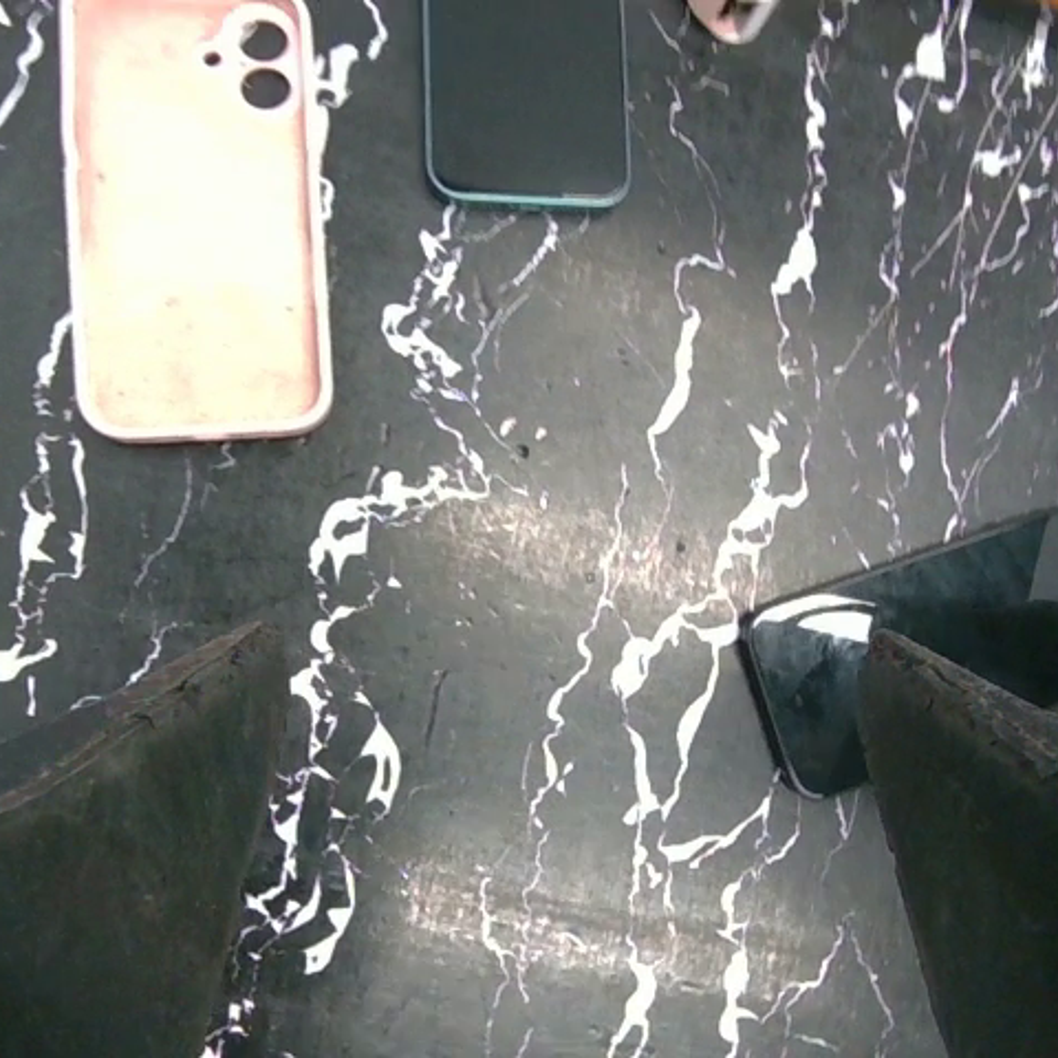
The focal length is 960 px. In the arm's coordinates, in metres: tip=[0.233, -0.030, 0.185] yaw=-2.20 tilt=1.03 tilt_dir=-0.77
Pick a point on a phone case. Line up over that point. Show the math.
Phone case: at (190, 164)
Going straight down, the gripper lands at: (453, 660)
Error right in the image ≈ -0.091 m
Error up in the image ≈ 0.159 m
Image right, in the arm's axes = (cos(yaw), sin(yaw)) = (cos(-2.20), sin(-2.20)) = (-0.589, -0.808)
Image up, in the arm's axes = (-sin(yaw), cos(yaw)) = (0.808, -0.589)
Move = error right × image right + error up × image up = -0.091 × (-0.589, -0.808) + 0.159 × (0.808, -0.589) = (0.182, -0.020) m
Goal = tip + move = (0.233, -0.030) + (0.182, -0.020) = (0.415, -0.050) m
Distance to move = √(0.182² + (-0.020)²) = 0.183 m
Lined up to begin with (within 0.02 m)? 0.183 ≥ 0.02, so no
